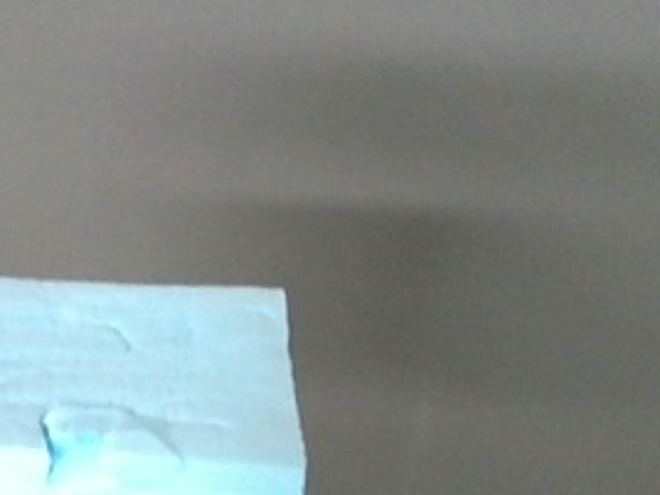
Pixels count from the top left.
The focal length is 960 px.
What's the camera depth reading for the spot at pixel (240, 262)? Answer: about 0.401 m
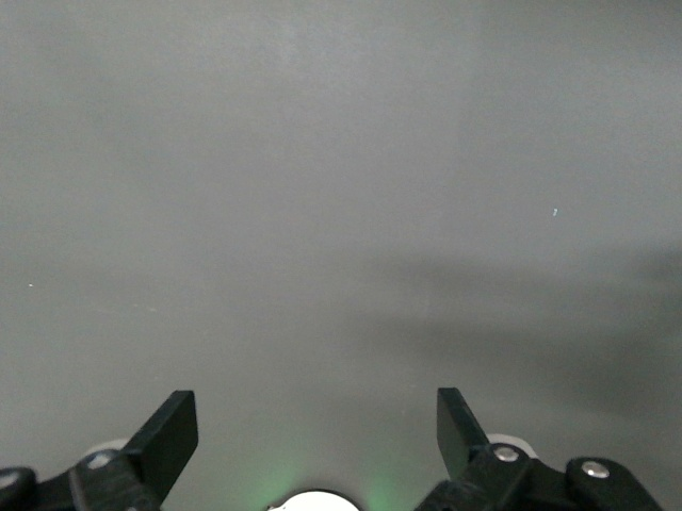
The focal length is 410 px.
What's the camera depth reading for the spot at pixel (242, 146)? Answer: about 0.512 m
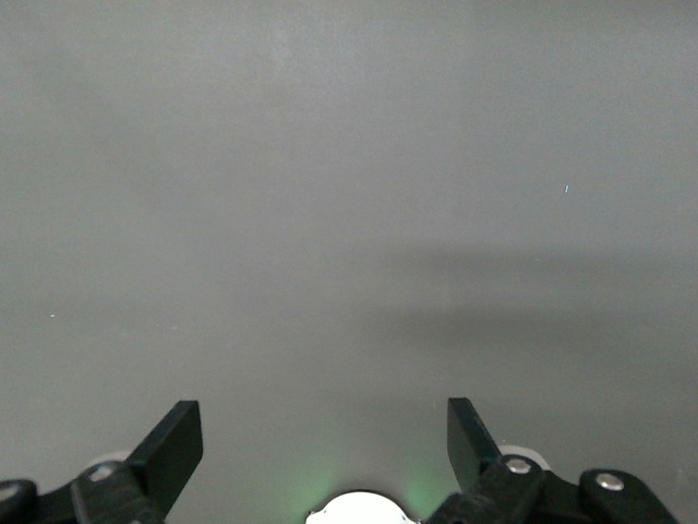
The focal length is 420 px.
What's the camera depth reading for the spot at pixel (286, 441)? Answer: about 0.645 m
